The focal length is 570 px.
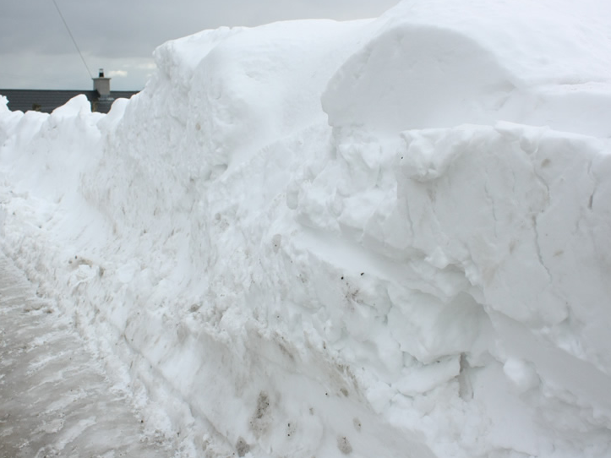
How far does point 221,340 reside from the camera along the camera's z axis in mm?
4451

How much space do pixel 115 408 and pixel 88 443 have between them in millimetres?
458

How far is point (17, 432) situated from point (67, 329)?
5.93 ft

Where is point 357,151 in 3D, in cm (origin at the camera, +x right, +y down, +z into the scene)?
(34, -51, 375)

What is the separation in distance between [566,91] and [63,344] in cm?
490

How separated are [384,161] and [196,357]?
2.34m

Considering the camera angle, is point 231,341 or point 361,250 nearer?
point 361,250

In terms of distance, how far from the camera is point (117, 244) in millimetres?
7114

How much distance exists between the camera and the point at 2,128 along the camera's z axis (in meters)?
14.5

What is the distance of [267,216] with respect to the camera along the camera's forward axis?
458 cm

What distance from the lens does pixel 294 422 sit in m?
3.78

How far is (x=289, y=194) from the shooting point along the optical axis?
426 centimetres

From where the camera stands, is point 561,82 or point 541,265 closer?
point 541,265

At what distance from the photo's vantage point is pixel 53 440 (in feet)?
13.4

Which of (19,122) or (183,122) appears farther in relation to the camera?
(19,122)

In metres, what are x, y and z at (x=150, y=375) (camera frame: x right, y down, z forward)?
(-1.32, 1.24, 4.84)

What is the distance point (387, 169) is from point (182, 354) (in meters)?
2.48

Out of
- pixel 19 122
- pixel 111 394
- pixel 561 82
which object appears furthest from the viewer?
pixel 19 122

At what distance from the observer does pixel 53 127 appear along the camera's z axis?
1163 centimetres

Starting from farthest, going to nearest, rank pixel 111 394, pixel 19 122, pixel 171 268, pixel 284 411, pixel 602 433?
pixel 19 122
pixel 171 268
pixel 111 394
pixel 284 411
pixel 602 433

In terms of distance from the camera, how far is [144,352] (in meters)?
5.09

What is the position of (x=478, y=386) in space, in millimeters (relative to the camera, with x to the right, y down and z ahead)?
(915, 832, 3065)

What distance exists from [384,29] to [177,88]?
3.67 metres
